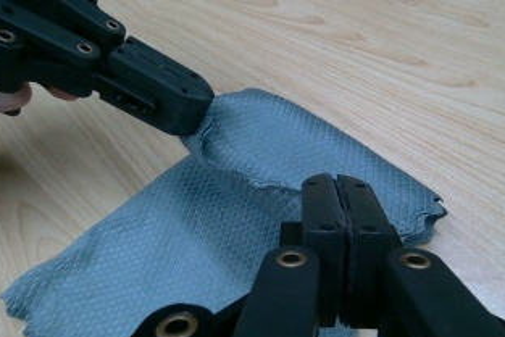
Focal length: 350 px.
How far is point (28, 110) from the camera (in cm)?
23.8
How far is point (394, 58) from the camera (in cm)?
22.3
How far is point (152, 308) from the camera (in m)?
0.144
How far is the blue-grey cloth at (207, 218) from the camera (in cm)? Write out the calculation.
Real size ≈ 17.2 cm
Edges: (7, 307), (366, 149)
Size in the image = √((366 - 7)² + (307 - 149)²) = 392 px
Depth = focal length · real size / size in the image = 350 · 17.2 / 392 = 15.4 cm
